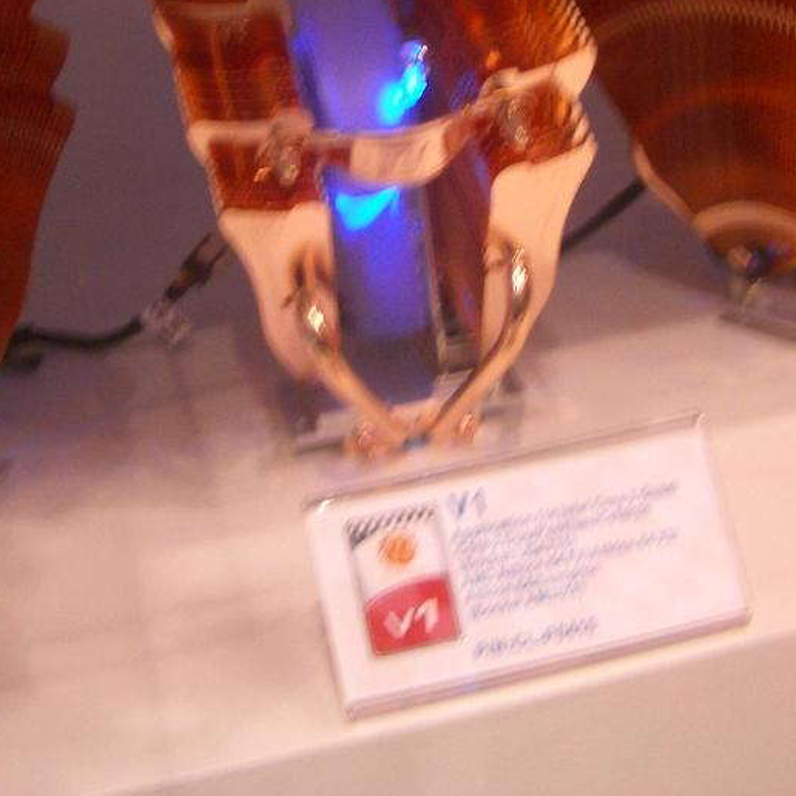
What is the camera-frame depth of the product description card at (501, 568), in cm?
35.1
